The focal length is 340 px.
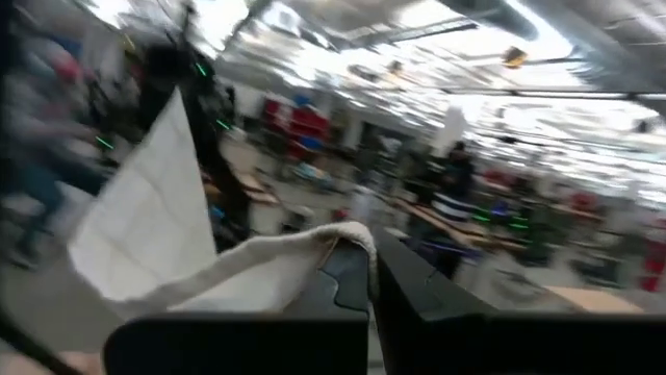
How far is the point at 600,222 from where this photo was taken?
396.8 cm

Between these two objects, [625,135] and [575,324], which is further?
[625,135]

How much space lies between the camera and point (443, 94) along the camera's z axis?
177.77 inches

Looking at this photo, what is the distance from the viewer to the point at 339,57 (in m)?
4.807

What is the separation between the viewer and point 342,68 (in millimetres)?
4818

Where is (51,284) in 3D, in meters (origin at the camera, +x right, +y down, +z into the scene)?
(-1.773, 0.614, 2.121)

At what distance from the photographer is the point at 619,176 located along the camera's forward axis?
153.24 inches

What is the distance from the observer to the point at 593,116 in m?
3.957

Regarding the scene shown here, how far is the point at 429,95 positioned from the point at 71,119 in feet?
12.944

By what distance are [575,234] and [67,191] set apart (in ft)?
16.627

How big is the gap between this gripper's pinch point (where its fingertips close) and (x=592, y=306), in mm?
2563

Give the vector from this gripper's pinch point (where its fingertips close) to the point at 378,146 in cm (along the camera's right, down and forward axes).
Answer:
(65.7, -60.8, 469.3)

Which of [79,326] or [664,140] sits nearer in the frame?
[79,326]

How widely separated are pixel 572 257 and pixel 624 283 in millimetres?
609

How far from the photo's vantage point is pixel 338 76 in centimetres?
482.9

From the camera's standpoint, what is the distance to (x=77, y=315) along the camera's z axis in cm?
193.4

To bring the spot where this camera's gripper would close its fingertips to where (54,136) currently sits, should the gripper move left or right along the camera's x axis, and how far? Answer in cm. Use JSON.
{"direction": "left", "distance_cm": 179.4}

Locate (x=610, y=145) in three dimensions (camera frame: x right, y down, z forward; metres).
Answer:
(3.272, -0.499, 3.917)

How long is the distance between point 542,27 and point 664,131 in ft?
6.674

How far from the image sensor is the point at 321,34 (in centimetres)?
478.8

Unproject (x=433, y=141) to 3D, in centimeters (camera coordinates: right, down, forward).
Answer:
(137.7, -63.0, 454.9)

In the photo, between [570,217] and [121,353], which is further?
[570,217]

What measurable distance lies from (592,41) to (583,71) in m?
0.571

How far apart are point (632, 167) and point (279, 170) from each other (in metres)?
4.406

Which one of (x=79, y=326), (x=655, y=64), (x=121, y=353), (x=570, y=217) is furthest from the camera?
(x=570, y=217)

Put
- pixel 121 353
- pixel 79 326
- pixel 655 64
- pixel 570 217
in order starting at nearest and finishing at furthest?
pixel 121 353 < pixel 79 326 < pixel 655 64 < pixel 570 217

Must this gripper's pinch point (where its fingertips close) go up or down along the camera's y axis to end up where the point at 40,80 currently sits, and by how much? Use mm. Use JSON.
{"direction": "up", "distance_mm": 685}
